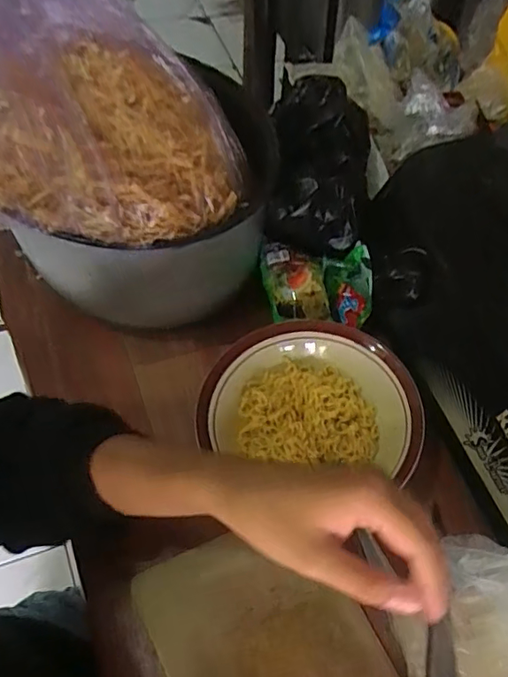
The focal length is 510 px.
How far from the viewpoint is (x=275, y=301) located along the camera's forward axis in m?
0.500

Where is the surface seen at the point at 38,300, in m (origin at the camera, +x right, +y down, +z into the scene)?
(-0.189, -0.019, 0.545)

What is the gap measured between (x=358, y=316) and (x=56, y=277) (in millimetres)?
266

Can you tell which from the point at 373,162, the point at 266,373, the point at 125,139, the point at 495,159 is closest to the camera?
the point at 125,139

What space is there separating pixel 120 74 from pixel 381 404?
292mm

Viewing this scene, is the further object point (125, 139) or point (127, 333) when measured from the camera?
point (127, 333)

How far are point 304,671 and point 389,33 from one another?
0.597 meters

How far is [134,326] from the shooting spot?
0.526m

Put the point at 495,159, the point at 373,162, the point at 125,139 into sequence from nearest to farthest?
1. the point at 125,139
2. the point at 495,159
3. the point at 373,162

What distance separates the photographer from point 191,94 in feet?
1.385

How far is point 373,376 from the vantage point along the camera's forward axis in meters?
0.444

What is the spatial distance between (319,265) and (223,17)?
210.7 centimetres

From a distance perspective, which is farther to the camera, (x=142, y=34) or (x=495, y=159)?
(x=495, y=159)

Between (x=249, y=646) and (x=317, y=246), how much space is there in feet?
1.187

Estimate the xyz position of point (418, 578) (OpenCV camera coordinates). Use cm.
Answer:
(7.7, 11.3, 21.3)

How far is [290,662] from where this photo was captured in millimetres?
332

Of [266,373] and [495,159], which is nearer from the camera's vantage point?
[266,373]

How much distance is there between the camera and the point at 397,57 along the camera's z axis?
0.606 metres

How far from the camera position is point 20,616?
18.19 inches

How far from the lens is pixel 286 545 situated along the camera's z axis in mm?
223

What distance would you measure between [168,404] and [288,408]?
0.124 meters

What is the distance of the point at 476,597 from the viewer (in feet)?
1.090

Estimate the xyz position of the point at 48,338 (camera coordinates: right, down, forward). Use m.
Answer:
(-0.187, 0.015, 0.552)
